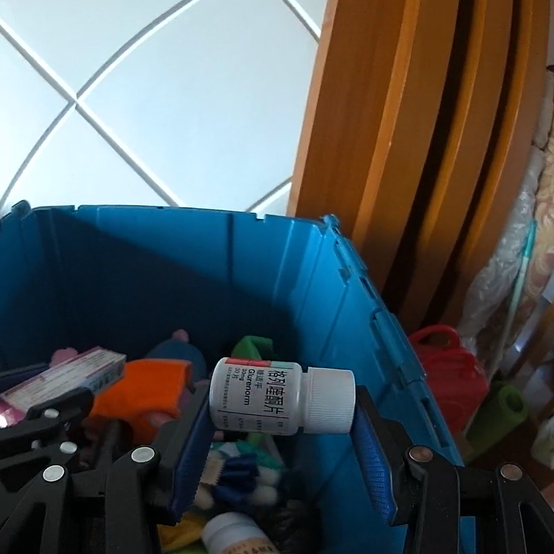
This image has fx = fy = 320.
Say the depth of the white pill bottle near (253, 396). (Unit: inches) I'd say 4.1 in.
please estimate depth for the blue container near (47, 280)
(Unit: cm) About 33.3 cm from the camera.
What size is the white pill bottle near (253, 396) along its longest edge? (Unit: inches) Best guess, 2.0 in.
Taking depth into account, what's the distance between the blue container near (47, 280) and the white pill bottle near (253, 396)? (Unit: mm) They're about 385 mm apart.
